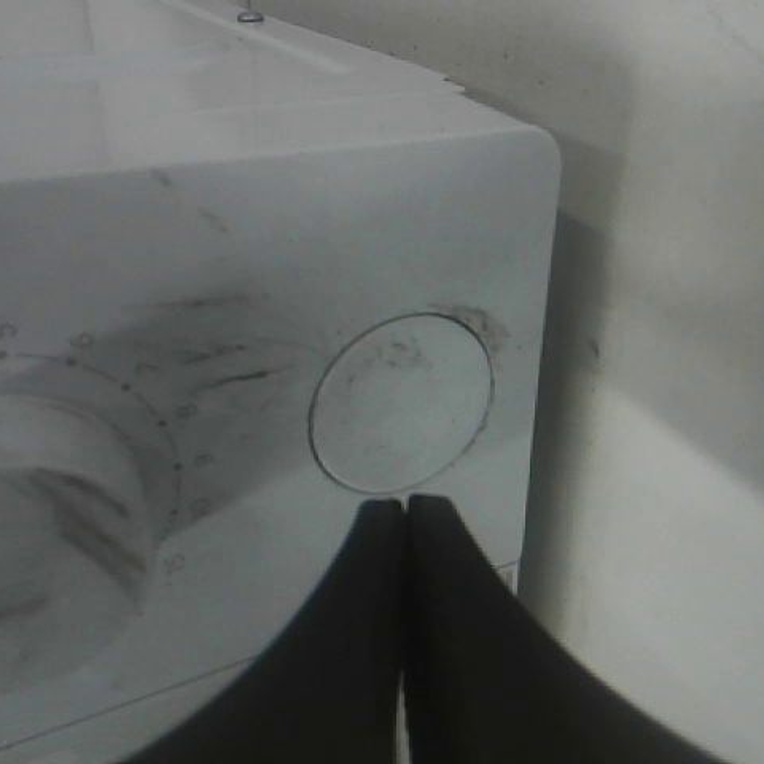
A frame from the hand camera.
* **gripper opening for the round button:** 35 mm
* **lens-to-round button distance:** 137 mm
